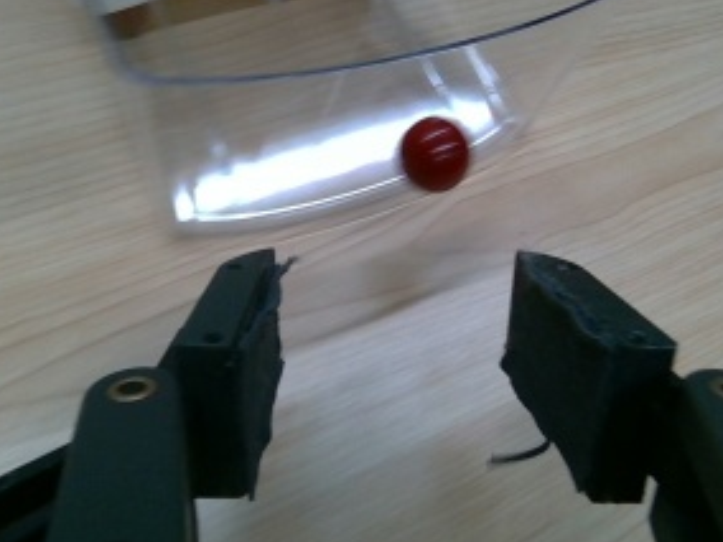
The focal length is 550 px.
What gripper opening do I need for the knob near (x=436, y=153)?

About 1.7 centimetres across.

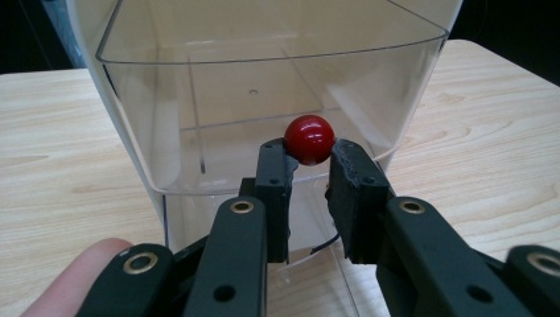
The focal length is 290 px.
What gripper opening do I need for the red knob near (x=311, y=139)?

About 1.9 centimetres across.

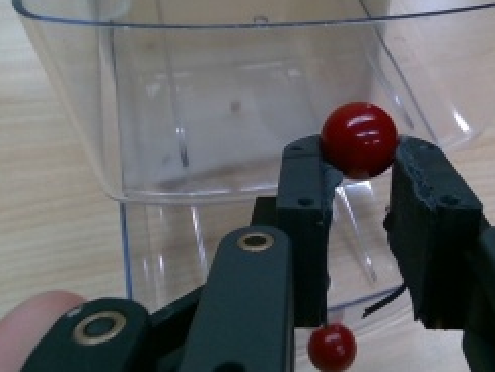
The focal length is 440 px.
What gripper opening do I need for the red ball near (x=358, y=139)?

About 1.9 centimetres across.

